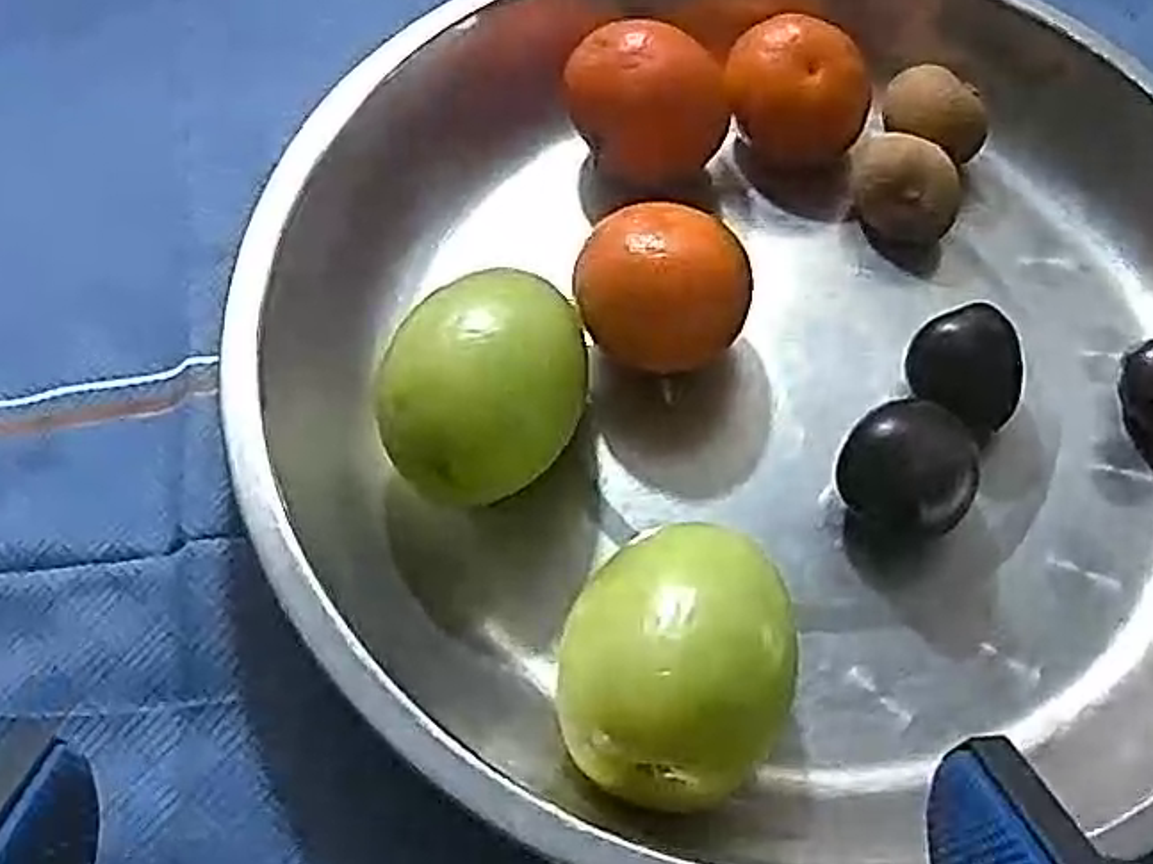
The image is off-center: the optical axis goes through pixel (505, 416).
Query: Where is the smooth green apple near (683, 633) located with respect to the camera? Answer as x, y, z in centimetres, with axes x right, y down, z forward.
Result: (2.7, 2.9, 16.5)
